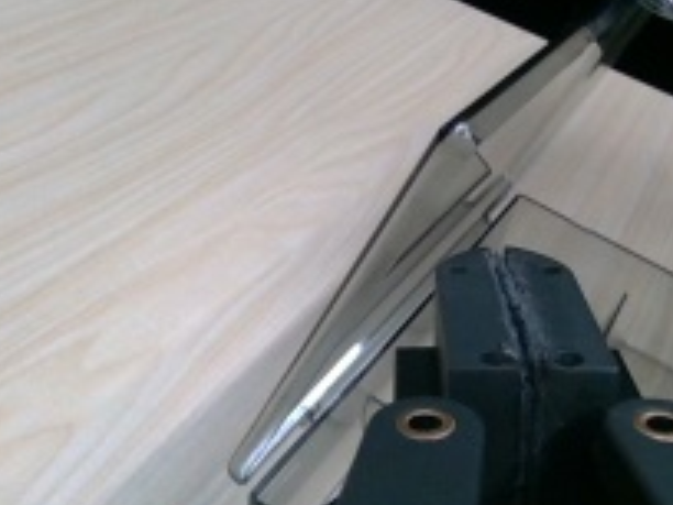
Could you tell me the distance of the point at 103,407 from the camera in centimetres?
25.3

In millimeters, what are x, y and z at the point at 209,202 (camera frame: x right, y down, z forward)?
(-57, -23, 340)

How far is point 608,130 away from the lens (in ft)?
1.504

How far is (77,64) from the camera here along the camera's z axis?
1.346 feet

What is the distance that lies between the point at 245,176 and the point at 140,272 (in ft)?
0.268

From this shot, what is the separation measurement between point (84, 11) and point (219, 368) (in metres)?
0.282

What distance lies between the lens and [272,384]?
26.9 centimetres

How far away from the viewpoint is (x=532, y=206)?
30.2cm

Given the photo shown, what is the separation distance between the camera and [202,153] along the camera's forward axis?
14.51 inches

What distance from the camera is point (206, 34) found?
458 mm

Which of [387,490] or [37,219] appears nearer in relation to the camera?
[387,490]

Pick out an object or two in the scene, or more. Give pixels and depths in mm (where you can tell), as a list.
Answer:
- open box (658,328): 297 mm
- tilted lid (430,249)

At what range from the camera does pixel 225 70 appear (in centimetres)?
43.1

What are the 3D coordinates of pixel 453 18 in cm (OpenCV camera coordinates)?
(9.1, -18.0, 54.6)

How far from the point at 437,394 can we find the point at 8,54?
388 mm

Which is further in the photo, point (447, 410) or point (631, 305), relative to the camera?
point (631, 305)

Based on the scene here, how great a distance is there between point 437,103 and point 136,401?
0.883ft

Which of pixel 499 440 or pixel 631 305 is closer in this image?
pixel 499 440
